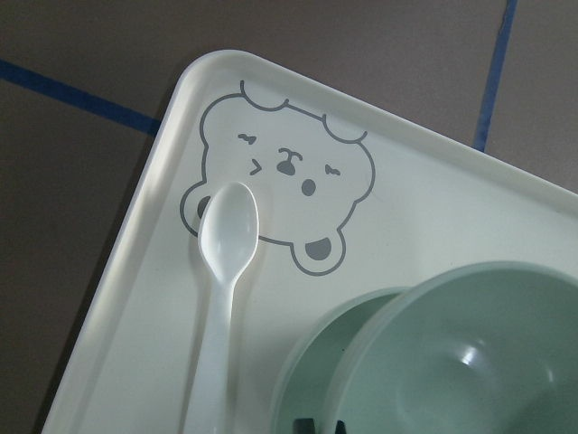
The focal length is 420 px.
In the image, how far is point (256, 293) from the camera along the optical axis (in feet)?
0.794

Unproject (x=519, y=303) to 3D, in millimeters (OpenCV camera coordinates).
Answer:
(103, 38, 188)

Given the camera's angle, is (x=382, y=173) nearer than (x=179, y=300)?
No

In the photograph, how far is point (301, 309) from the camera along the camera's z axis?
0.812 feet

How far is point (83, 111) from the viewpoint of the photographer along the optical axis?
23.2 centimetres

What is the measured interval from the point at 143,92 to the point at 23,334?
0.471ft

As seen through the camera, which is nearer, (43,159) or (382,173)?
(43,159)

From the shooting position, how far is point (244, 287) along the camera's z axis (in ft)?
0.789

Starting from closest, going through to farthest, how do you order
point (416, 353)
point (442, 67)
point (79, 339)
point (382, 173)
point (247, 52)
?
point (416, 353) < point (79, 339) < point (247, 52) < point (382, 173) < point (442, 67)

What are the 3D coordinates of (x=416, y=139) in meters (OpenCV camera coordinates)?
(0.084, -0.052, 0.277)

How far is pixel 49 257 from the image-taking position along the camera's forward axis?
22.0 centimetres

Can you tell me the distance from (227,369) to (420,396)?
0.100m

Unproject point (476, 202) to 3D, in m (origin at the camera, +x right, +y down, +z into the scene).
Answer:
(0.127, -0.011, 0.286)

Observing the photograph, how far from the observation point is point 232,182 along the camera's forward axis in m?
0.233

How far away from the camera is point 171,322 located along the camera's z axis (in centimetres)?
22.8

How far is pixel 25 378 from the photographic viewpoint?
0.692ft

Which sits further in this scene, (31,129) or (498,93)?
(498,93)

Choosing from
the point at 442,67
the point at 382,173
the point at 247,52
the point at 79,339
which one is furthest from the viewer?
the point at 442,67

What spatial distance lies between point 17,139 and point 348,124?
189 millimetres

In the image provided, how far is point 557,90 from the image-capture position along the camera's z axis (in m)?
0.316

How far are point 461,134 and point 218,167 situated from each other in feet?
0.558

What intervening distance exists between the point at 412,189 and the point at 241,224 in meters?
0.116

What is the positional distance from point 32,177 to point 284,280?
0.486 feet
